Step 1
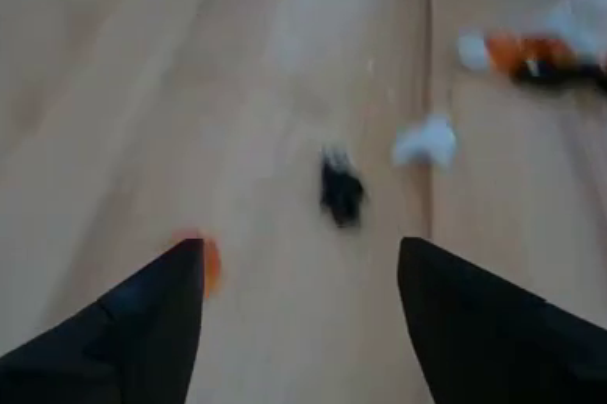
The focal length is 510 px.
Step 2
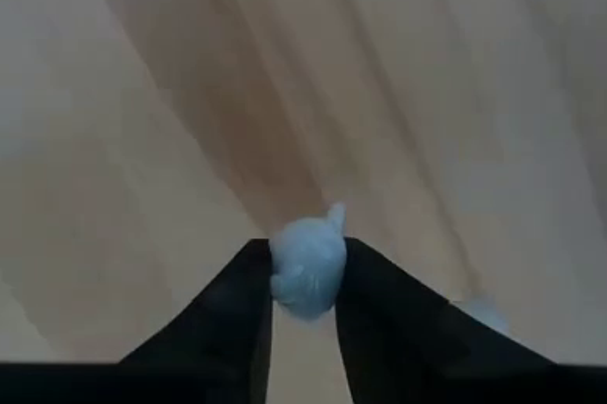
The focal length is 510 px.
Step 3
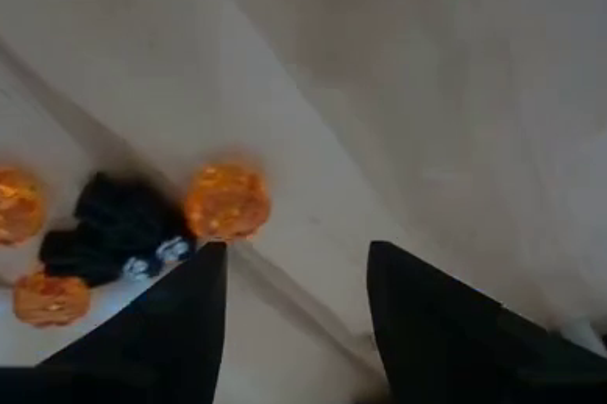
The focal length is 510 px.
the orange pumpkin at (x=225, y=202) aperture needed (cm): 2.3
